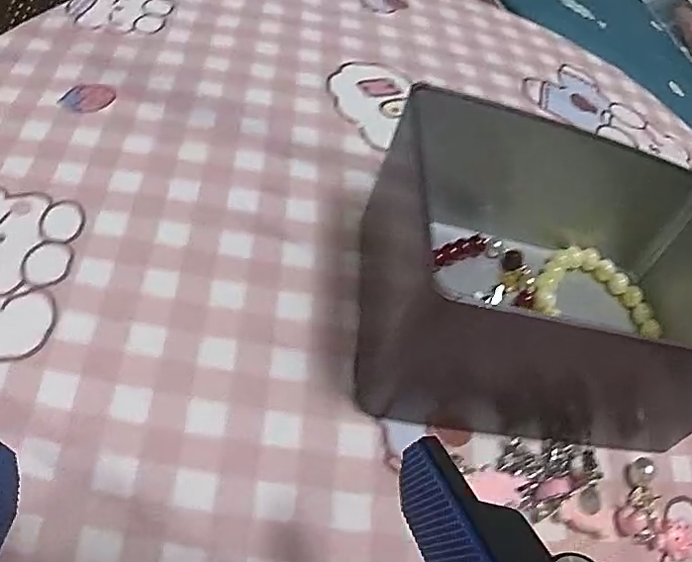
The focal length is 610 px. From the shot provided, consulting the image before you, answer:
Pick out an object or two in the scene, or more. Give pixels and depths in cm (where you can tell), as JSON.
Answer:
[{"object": "pale yellow bead bracelet", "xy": [607, 279]}, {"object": "dark red bead bracelet", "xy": [461, 249]}, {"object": "grey metal tin", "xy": [548, 393], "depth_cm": 18.8}]

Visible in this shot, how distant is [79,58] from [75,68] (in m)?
0.010

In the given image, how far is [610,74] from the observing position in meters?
0.421

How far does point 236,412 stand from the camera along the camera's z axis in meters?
0.191

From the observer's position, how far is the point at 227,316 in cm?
21.1

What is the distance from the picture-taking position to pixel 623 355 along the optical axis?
0.169 m

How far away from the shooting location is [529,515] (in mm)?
194

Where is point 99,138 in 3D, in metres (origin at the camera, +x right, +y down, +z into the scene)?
(-0.107, -0.064, 0.249)

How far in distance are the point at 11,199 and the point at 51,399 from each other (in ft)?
0.303

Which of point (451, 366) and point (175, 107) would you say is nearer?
point (451, 366)

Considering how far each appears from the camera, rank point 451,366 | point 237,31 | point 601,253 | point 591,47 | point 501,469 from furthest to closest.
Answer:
point 591,47 > point 237,31 > point 601,253 > point 501,469 > point 451,366

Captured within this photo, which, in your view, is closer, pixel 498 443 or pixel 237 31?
pixel 498 443

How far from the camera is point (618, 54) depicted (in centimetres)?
115.8

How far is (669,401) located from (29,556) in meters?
0.211

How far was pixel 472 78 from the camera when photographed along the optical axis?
13.95 inches

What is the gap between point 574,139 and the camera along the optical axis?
22.3 centimetres

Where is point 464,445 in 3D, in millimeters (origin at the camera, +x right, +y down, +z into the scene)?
(43, 56, 206)

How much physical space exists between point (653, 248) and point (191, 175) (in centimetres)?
21.4
